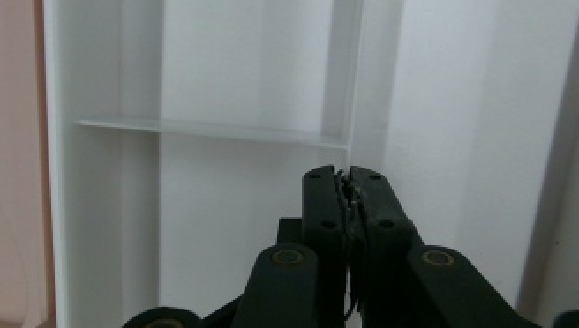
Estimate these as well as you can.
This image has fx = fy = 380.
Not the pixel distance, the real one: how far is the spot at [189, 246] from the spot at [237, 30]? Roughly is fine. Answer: 11 cm
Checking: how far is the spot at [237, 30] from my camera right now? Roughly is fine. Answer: 18 cm
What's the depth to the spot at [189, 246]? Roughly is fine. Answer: 20 cm
